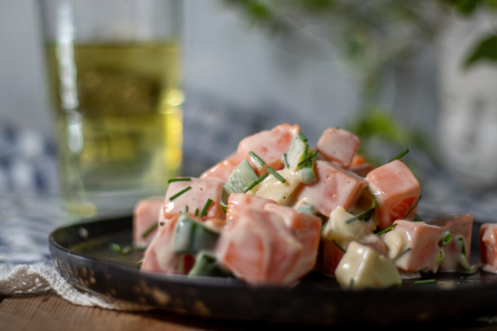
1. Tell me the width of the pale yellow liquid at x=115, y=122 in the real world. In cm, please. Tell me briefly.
To fit around the pale yellow liquid at x=115, y=122, the fingers should spread 5.7 cm.
